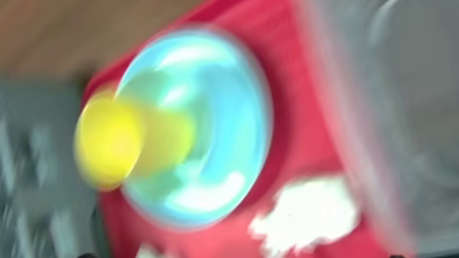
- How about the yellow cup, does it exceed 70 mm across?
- yep
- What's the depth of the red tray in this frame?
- roughly 360 mm
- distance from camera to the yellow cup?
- roughly 310 mm
